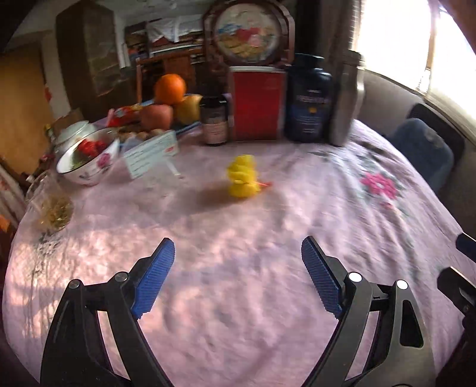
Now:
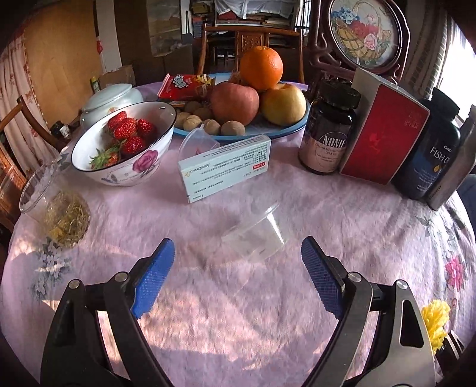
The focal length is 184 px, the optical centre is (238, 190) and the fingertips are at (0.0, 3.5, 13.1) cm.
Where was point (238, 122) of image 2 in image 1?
[159, 129]
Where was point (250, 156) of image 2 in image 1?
[162, 143]
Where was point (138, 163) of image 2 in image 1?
[99, 162]
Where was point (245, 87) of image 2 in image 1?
[161, 105]
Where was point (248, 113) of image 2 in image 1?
[166, 121]
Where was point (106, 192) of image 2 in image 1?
[81, 190]
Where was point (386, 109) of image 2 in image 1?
[245, 85]
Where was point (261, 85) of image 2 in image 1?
[171, 101]
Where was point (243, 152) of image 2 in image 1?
[157, 141]
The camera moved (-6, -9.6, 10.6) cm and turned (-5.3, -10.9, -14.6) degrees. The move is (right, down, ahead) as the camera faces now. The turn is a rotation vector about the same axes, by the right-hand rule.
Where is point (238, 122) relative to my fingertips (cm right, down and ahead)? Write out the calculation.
Same point in image 1: (159, 129)
Lens distortion: too large to triangulate
Estimated depth ≈ 25.3 cm
Right of the camera ≈ -0.1 cm
Down from the camera ≈ -9.9 cm
Offset = (right, down, depth) − fingertips = (-0.1, -9.9, 25.3) − (0.0, 3.5, 13.1) = (-0.1, -13.4, 12.2) cm
Is that point where the fingertips would close? no
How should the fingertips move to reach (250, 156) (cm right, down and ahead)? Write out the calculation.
Same point in image 1: (162, 143)
Lens distortion: too large to triangulate
Estimated depth ≈ 19.2 cm
Right of the camera = (x − centre x) × depth / focal length = (250 − 238) × 19.2 / 184 = 1.3 cm
Down from the camera = (y − centre y) × depth / focal length = (156 − 190) × 19.2 / 184 = -3.5 cm
Offset = (right, down, depth) − fingertips = (1.3, -3.5, 19.2) − (0.0, 3.5, 13.1) = (1.3, -7.0, 6.1) cm
Is that point where the fingertips would close? no
